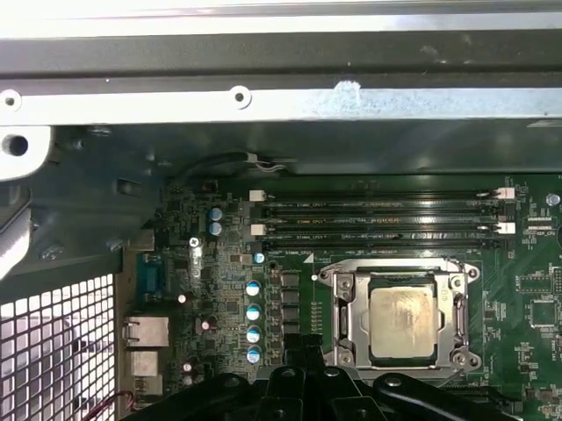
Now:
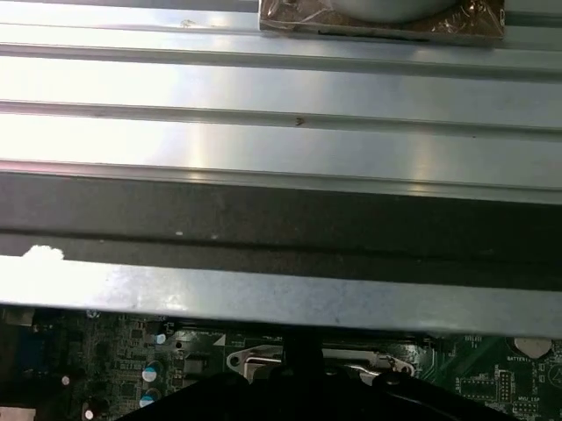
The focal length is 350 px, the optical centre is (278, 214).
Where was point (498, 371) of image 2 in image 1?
[552, 268]
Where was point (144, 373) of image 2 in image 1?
[247, 288]
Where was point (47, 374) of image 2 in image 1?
[161, 298]
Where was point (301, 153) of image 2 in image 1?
hidden
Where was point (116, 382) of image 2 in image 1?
[221, 301]
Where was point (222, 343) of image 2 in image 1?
[311, 260]
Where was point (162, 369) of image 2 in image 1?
[261, 286]
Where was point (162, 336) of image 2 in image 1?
[261, 256]
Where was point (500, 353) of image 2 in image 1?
[553, 253]
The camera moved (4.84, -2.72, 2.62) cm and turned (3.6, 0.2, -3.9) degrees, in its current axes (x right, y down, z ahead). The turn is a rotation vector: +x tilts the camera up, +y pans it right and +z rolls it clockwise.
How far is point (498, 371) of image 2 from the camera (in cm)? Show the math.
Match in image 1: (552, 268)
Lens distortion: small
With the camera's turn undone = (552, 268) rotated by (-3.6, -0.2, 3.9) degrees = (549, 309)
Shift in y = 309 − 371 = -62 px
Pixels from centre = 309 − 214 = 95 px
Depth = (focal length × move down − pixels from centre × move ahead) / shift = (350 × (-2.72) − 95 × 2.62) / (-62) = (-952 − 248.9) / (-62) = -1200.9 / (-62) = 19.4 cm
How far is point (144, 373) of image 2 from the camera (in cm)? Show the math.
Match in image 1: (247, 288)
Lens distortion: small
With the camera's turn undone = (247, 288) rotated by (-3.6, -0.2, 3.9) degrees = (239, 309)
Shift in x = 239 − 144 = 95 px
Pixels from centre = 239 − 278 = -39 px
Depth = (focal length × move right − pixels from centre × move ahead) / shift = (350 × 4.84 − (-39) × 2.62) / 95 = (1694 − (-102.18)) / 95 = 1796.18 / 95 = 18.9 cm
